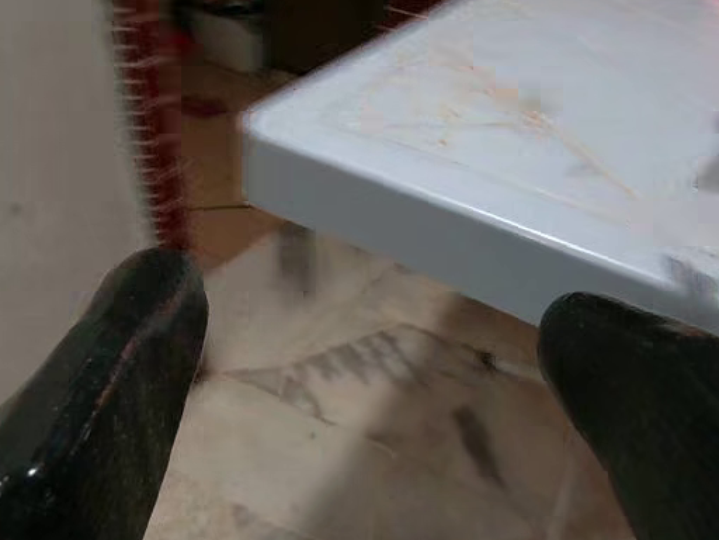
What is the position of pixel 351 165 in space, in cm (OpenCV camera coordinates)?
(-0.3, -4.7, 26.2)

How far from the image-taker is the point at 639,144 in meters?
0.30

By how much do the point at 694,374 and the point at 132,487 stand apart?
0.07 metres

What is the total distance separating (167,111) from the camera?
0.79 metres

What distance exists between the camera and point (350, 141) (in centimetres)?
27.9

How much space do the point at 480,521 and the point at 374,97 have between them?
0.74m

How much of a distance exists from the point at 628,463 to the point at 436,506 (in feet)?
2.83

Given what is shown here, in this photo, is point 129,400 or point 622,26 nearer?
point 129,400

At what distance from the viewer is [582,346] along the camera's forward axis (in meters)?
0.09

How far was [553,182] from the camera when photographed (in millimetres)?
266

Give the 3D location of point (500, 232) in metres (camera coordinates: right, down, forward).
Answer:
(0.058, -0.015, 0.238)

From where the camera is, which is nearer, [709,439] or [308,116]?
[709,439]

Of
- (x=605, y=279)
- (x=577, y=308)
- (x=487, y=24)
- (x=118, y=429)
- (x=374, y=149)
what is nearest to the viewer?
(x=118, y=429)

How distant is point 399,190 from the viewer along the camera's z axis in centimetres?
25.3

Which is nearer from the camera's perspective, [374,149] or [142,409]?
[142,409]

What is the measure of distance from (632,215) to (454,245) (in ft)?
0.25

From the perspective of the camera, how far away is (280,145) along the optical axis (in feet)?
0.90

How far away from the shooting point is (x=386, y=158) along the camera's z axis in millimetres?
270

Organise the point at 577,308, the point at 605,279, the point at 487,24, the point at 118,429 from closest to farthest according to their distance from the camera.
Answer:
the point at 118,429
the point at 577,308
the point at 605,279
the point at 487,24

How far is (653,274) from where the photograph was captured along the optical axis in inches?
8.65

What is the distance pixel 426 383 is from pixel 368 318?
0.19 m

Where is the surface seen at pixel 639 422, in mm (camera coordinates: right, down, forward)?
(38, 20, 78)

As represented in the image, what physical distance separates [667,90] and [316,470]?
74.5cm
